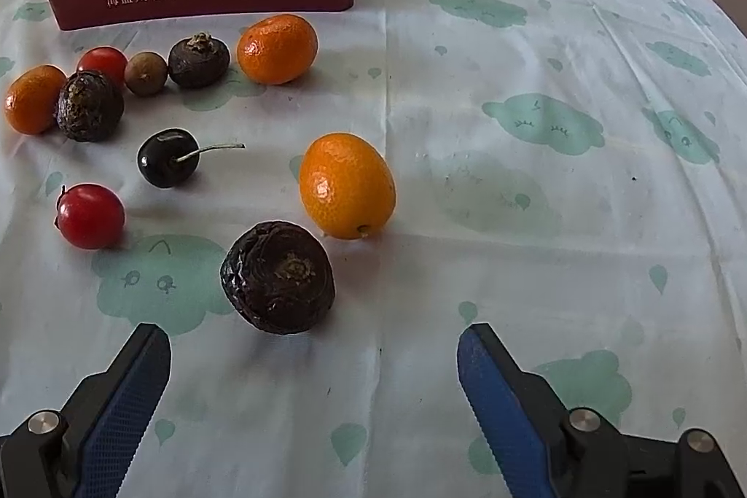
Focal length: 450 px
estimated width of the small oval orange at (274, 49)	4.2 centimetres.
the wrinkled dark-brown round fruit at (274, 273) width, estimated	3.8 centimetres.
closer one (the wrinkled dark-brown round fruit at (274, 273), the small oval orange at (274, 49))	The wrinkled dark-brown round fruit.
